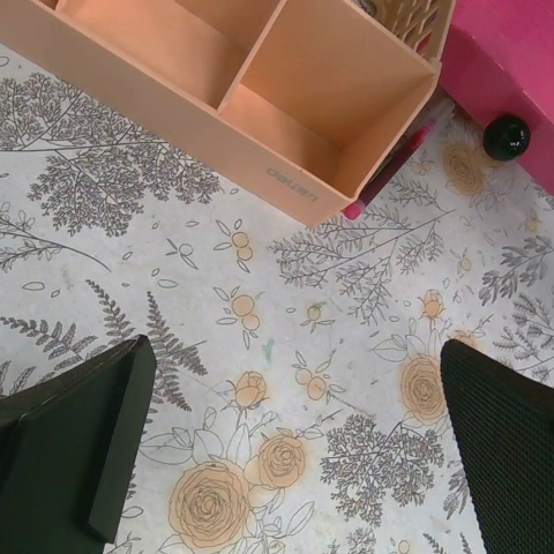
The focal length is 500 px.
Find the depth of the pink pen. In centimetres, please.

~36.7 cm

Which side would I find the pink pen on relative to my fingers, left or right?

Right

